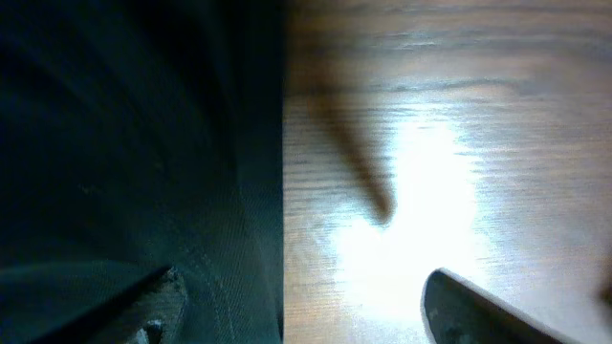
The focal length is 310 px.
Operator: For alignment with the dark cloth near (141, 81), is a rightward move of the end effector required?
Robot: no
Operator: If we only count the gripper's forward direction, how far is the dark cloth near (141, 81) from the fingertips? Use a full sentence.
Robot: The dark cloth near (141, 81) lies ahead of the gripper tips, along the gripper axis, by 6 millimeters.
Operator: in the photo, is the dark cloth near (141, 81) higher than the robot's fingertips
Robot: Yes.
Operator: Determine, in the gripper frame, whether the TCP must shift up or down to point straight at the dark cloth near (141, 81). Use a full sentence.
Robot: For pointing at the dark cloth near (141, 81), the required vertical shift in the tool frame is up.
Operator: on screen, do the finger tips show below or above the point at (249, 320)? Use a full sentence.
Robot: The finger tips appear above the point at (249, 320) in the picture.
